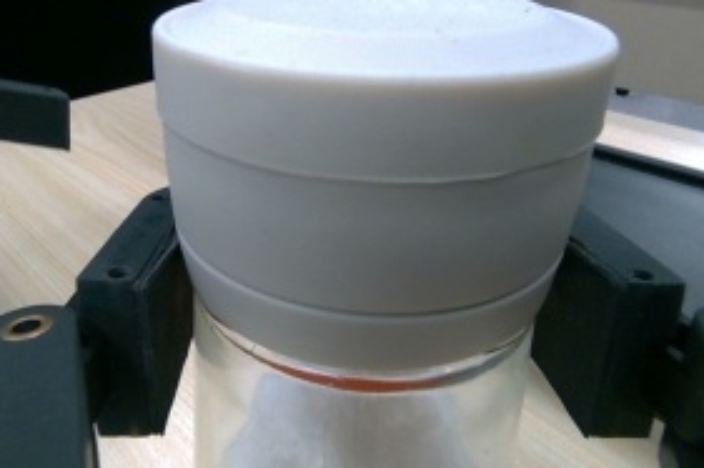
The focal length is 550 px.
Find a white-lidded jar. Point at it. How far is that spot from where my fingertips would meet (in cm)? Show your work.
Where the fingertips would meet: at (347, 214), depth: about 11.2 cm
White-lidded jar: at (382, 111), depth: about 4.8 cm
Forward = object depth - fingertip depth = 4.8 - 11.2 = -6.4 cm
Right of the fingertips: about -0.2 cm
Down from the fingertips: about -1.3 cm
Straight-line distance = sqrt(forward^2 + right^2 + down^2) = sqrt((-6.4)^2 + (-0.2)^2 + (-1.3)^2) = 6.5 cm
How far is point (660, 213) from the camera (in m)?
0.332
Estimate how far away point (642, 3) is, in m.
1.425
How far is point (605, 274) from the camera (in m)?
0.073
